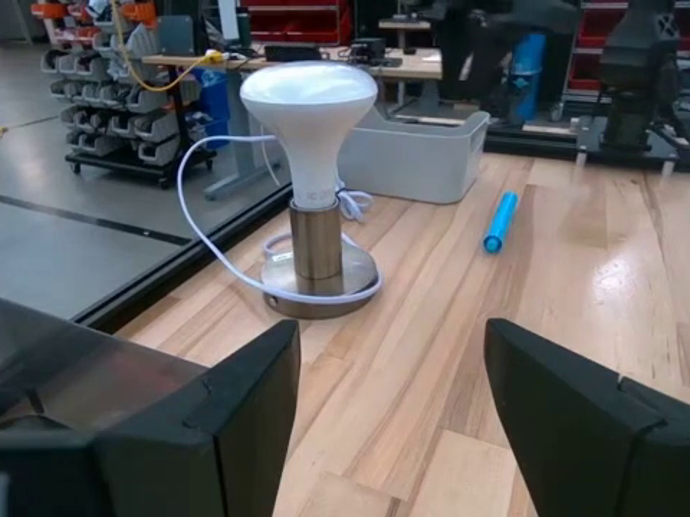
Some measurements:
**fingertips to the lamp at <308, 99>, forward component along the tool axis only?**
0.213 metres

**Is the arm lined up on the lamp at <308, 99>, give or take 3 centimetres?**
No

